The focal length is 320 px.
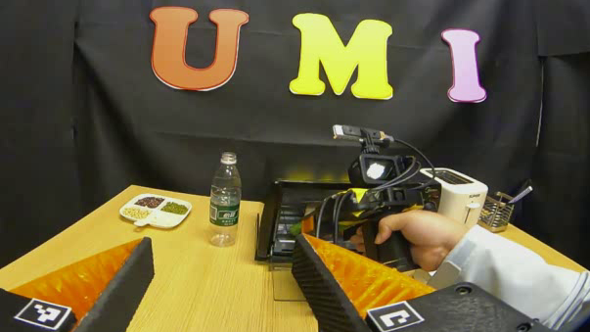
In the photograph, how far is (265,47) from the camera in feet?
2.918

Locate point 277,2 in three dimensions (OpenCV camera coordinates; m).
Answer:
(-0.037, -0.576, 0.858)

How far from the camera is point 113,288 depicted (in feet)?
0.302

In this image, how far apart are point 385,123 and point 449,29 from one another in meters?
0.462

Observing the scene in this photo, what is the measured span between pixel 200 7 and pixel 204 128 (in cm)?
44.0

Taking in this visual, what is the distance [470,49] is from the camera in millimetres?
947

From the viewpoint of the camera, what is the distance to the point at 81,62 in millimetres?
768

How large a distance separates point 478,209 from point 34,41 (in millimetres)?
1235

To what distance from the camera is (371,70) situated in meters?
0.957

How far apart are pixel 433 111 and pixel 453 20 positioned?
393mm

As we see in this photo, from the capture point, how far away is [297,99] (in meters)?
0.944

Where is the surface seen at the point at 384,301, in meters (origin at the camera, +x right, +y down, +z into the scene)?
(0.033, 0.055, 0.099)

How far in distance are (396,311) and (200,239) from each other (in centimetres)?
61.7

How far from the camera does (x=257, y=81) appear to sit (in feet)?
2.989

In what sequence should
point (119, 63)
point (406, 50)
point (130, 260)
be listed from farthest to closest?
1. point (406, 50)
2. point (119, 63)
3. point (130, 260)

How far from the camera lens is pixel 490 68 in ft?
3.195

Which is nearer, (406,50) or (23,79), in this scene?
(23,79)

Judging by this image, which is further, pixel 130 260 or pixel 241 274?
pixel 241 274

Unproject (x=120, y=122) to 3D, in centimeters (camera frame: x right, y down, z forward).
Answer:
(-54.6, -13.9, 86.8)

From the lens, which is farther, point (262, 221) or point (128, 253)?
point (262, 221)

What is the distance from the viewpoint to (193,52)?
0.854 m

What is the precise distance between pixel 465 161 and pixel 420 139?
244mm

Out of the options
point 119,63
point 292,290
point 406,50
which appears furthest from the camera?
point 406,50
